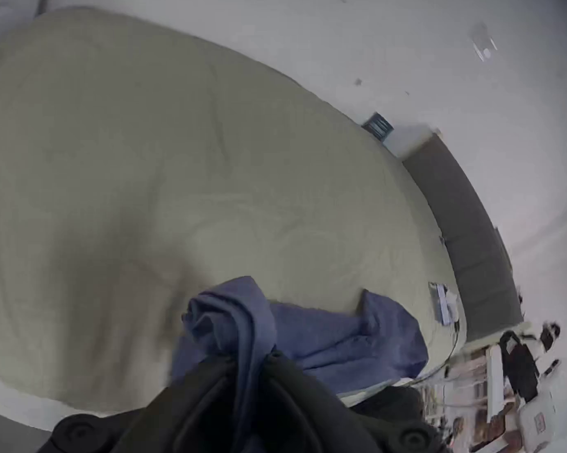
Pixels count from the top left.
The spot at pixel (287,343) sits 27.0 centimetres from the camera.
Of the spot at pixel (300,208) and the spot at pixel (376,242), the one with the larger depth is the spot at pixel (376,242).
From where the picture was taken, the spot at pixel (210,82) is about 51.7 centimetres away.
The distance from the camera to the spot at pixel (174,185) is 30.9 centimetres.
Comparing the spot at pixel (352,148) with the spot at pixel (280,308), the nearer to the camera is the spot at pixel (280,308).
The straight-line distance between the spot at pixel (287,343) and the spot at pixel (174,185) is 26.9 centimetres.
